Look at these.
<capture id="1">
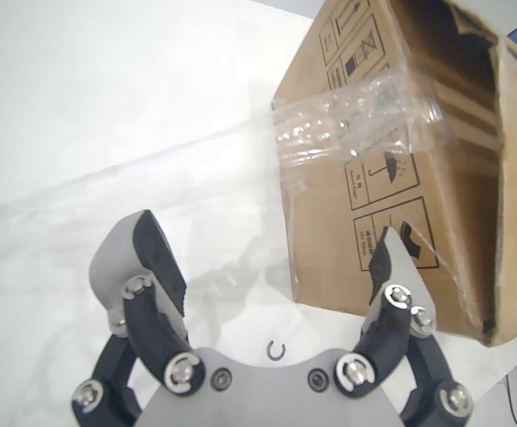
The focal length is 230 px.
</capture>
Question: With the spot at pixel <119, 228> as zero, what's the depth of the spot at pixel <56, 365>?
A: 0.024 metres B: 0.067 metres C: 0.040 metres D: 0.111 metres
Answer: B

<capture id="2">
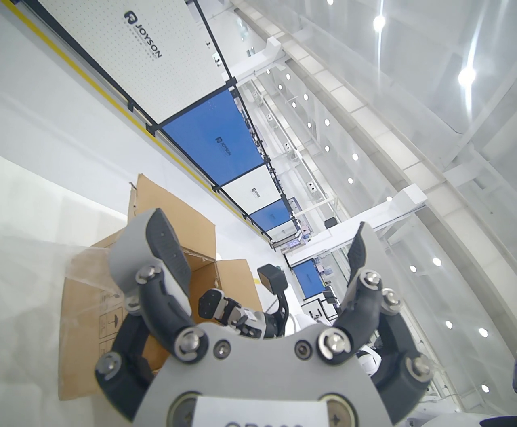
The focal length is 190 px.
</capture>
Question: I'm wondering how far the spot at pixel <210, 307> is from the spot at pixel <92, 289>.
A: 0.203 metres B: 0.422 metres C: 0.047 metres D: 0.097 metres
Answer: A

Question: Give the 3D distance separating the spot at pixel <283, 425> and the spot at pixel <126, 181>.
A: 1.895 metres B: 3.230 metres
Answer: A

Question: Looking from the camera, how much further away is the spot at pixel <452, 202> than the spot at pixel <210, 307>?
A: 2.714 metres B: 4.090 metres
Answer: B

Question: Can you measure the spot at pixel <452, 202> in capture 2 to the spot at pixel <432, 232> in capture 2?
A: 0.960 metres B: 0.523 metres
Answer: A

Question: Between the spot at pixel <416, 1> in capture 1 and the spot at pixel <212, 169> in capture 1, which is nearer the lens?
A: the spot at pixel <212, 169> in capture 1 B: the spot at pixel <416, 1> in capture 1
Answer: B

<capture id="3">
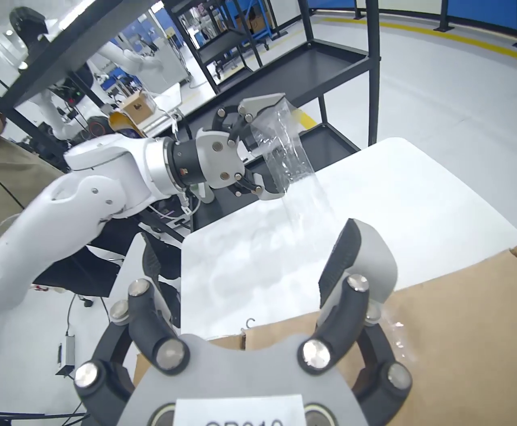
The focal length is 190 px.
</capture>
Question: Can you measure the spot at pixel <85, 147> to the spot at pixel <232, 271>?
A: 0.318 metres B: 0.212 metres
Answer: A

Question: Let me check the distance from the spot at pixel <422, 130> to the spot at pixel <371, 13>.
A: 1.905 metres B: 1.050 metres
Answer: B

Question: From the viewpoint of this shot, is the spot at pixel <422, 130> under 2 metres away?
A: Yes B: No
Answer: A

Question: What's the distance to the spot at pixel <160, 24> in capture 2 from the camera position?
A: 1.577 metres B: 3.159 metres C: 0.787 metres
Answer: A

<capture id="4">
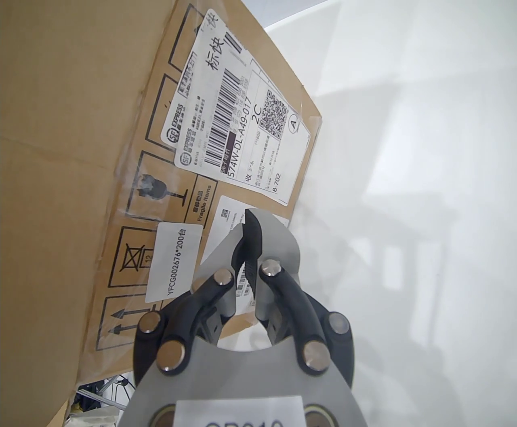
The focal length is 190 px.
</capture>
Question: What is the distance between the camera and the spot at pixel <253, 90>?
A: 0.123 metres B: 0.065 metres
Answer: A

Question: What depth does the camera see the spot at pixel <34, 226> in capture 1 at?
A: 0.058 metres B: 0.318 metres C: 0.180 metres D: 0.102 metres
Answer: C

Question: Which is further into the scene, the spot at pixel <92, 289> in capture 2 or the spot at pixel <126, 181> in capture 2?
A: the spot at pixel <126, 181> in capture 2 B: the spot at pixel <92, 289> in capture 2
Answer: A

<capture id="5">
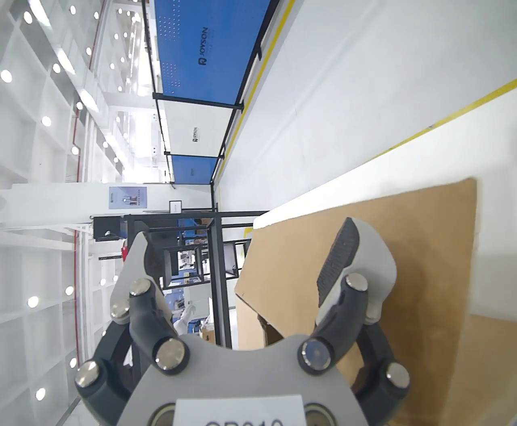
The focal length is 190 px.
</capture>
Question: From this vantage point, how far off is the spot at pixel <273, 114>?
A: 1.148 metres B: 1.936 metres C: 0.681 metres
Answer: B

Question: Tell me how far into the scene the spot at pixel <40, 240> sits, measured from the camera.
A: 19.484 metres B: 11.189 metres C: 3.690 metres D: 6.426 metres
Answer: C

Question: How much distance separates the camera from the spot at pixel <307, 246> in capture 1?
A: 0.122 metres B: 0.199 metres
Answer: B

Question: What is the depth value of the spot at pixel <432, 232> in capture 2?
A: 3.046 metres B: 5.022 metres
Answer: B

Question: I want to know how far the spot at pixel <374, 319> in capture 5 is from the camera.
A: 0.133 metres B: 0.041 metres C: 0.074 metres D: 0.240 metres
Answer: C

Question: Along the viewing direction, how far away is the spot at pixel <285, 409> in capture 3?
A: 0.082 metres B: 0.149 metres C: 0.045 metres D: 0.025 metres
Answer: C

